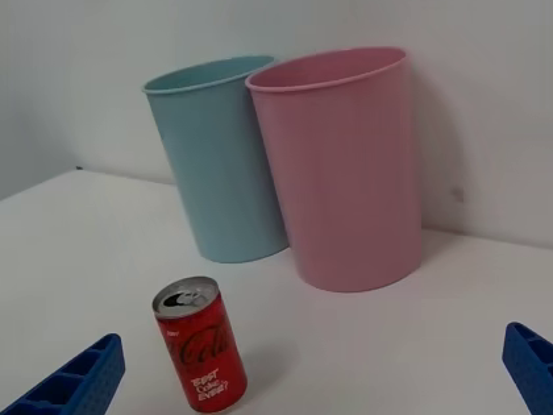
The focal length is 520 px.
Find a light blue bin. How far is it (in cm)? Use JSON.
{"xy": [220, 158], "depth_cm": 58.5}
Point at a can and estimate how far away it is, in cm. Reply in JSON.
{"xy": [202, 344], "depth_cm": 39.2}
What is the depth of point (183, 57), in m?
0.765
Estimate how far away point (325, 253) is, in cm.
53.5
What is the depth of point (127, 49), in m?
0.840
